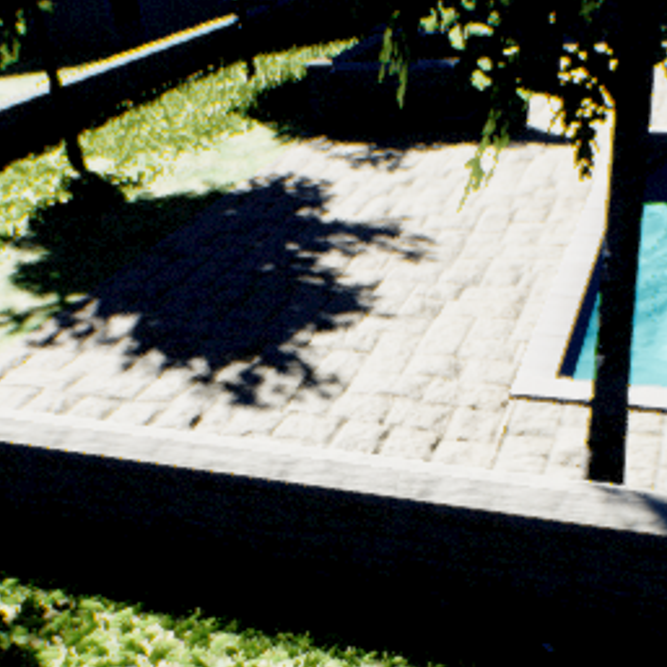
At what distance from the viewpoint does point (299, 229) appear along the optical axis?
10.7 metres

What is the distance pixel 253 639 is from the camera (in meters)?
4.52

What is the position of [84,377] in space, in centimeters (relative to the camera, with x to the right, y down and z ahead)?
(-226, 44, 769)

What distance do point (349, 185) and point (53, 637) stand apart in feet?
27.9

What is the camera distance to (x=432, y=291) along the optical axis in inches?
338

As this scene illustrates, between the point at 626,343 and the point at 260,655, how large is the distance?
2686 millimetres

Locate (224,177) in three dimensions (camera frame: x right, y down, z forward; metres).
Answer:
(-1.61, -2.21, 13.11)

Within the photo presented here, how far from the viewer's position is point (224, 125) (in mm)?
15935

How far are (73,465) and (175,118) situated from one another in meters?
12.9

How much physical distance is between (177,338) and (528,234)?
13.7 feet

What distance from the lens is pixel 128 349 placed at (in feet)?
26.7

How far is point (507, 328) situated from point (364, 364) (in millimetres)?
1401

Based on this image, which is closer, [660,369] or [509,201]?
[509,201]

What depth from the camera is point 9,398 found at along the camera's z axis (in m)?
7.48

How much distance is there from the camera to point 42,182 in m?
13.7

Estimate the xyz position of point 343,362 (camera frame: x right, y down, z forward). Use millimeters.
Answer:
(97, 290, 7435)

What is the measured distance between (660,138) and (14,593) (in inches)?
440

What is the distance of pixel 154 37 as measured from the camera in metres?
26.2

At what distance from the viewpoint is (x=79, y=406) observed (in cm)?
721
